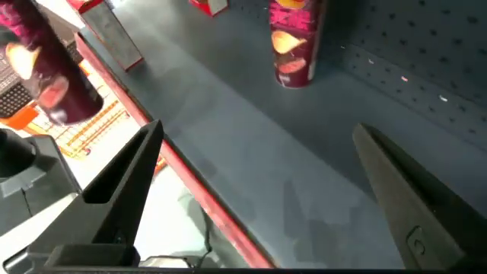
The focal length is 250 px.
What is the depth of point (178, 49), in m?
0.522
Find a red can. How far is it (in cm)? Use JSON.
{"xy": [297, 14], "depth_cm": 30.9}
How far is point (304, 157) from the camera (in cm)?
35.8
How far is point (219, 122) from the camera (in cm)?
41.4
